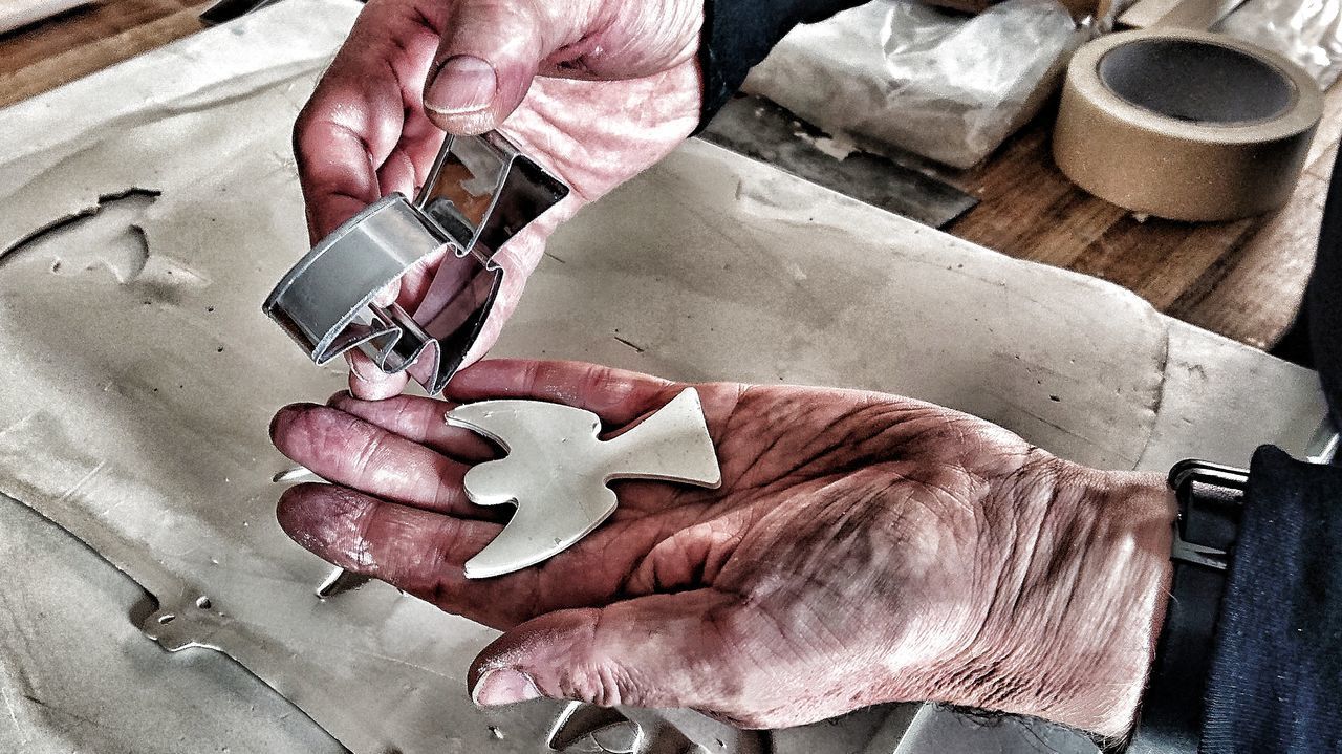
What distance is the spot at pixel (986, 533) from the camera at?
411 millimetres.

Is the spot at pixel (430, 569) more in the foreground than the spot at pixel (251, 308)?
Yep.

Which one's further back, the tan adhesive tape roll at (1185, 125) or the spot at pixel (797, 421)?
The tan adhesive tape roll at (1185, 125).

how far is it the spot at pixel (430, 569) to the tan adhesive tape roll at (1185, 125)
384 millimetres.

In three-dimensional space, how far apart are the spot at pixel (986, 533) and the spot at pixel (251, 308)?
291 millimetres.

